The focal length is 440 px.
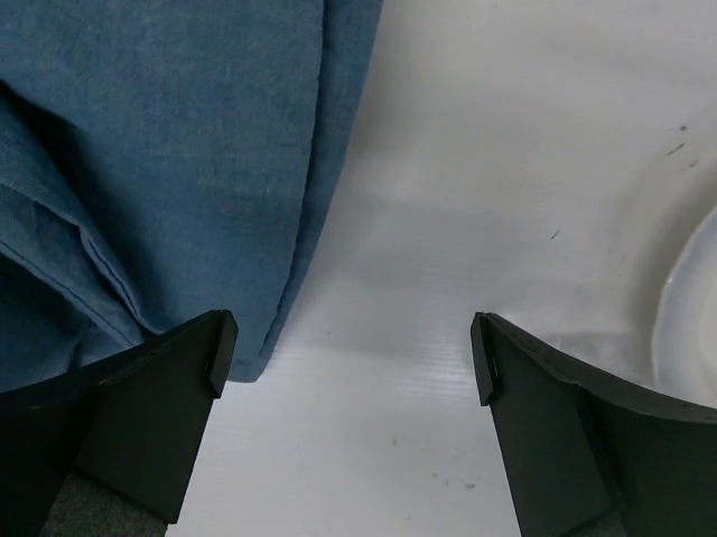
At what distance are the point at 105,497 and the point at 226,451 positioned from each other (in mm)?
200

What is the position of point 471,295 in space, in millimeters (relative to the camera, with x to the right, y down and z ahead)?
(58, 17, 251)

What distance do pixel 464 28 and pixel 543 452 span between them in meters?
0.20

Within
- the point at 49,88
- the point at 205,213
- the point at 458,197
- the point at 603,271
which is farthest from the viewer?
the point at 603,271

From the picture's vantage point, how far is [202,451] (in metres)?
0.27

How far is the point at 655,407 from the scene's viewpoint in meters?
0.07

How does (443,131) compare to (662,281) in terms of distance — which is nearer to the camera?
(443,131)

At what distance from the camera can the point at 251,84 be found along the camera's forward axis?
0.513 feet

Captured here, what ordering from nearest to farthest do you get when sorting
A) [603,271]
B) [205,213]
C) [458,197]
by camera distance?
[205,213] → [458,197] → [603,271]

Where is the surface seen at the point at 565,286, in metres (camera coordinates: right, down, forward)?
(0.115, 0.013, 0.256)

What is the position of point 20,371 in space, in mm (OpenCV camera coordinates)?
(-145, 45, 181)

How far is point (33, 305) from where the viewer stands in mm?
194

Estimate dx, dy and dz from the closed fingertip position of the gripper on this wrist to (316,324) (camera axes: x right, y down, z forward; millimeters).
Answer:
(-23, 14, 98)

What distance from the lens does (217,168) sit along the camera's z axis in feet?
0.56

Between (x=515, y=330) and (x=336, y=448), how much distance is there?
0.622 ft

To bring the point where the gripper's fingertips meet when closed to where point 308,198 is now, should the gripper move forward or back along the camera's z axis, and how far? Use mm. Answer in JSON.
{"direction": "forward", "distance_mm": 39}

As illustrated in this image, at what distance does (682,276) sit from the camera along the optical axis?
259 millimetres

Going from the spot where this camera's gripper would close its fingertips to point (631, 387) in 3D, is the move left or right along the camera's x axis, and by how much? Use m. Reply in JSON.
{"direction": "right", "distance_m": 0.057}

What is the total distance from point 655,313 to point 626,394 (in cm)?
22.9

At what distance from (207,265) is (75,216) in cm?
5.5

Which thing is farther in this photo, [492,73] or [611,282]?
[611,282]

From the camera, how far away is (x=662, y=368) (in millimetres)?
276

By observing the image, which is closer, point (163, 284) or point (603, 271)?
point (163, 284)

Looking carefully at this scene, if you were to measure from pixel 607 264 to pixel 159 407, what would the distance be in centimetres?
24.6

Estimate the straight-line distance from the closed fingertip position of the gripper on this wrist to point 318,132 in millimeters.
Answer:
75

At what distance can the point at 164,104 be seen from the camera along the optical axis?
0.16 metres

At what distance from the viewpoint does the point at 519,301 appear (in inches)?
9.97
